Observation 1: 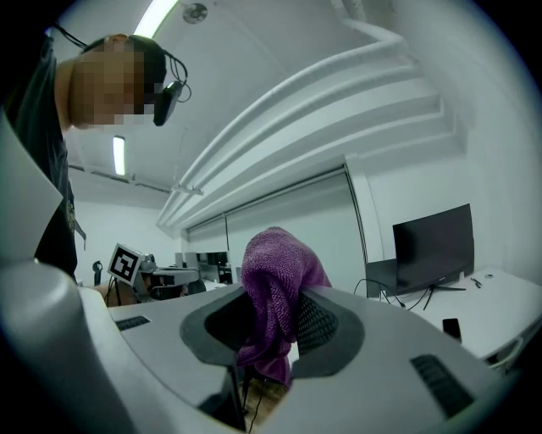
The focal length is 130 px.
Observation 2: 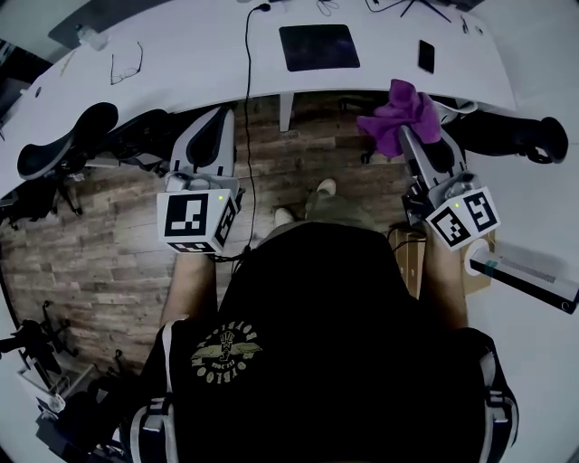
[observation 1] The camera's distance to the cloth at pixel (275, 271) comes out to 0.079 m.
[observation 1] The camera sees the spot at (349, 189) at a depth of 1.007 m.
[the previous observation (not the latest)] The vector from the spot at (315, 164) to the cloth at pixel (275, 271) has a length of 1.074 m.
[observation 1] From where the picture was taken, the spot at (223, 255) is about 1.953 m away.
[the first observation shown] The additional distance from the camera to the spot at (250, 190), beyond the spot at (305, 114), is 0.675 m.
